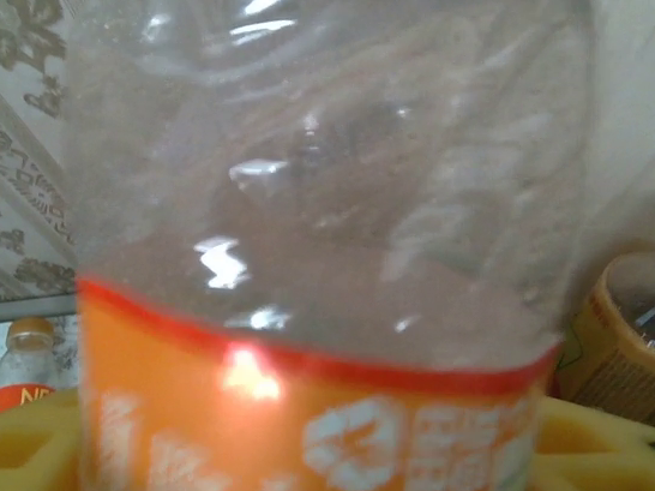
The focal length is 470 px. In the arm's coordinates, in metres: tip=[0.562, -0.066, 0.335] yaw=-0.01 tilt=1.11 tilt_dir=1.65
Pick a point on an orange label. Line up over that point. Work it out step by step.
Orange label: pixel (2, 399)
Going straight down, the gripper lands: below the picture
Error right in the picture ≈ -0.273 m
Error up in the picture ≈ 0.088 m
Picture right, in the arm's axes = (cos(yaw), sin(yaw)) = (cos(-0.01), sin(-0.01)) = (1.000, -0.010)
Picture up, in the arm's axes = (-sin(yaw), cos(yaw)) = (0.010, 1.000)
Move = error right × picture right + error up × picture up = -0.273 × (1.000, -0.010) + 0.088 × (0.010, 1.000) = (-0.272, 0.091) m
Target = tip + move = (0.562, -0.066) + (-0.272, 0.091) = (0.290, 0.025) m
Distance to move = √((-0.272)² + 0.091²) = 0.287 m
Lined up before the move (within 0.02 m)? 0.287 ≥ 0.02, so no
